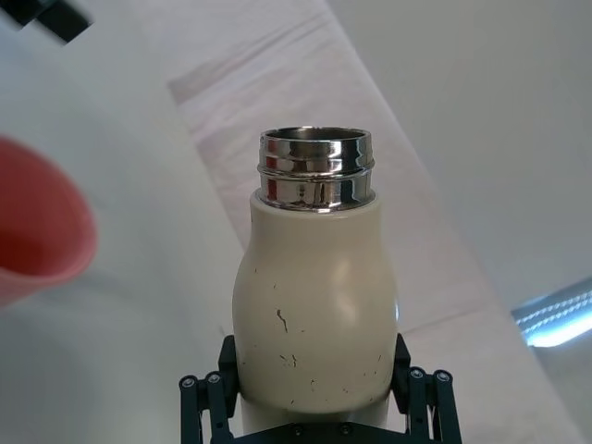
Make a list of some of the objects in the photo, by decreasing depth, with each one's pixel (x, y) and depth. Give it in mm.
1. white cloth: [235, 71], 658 mm
2. pink plastic cup: [48, 238], 172 mm

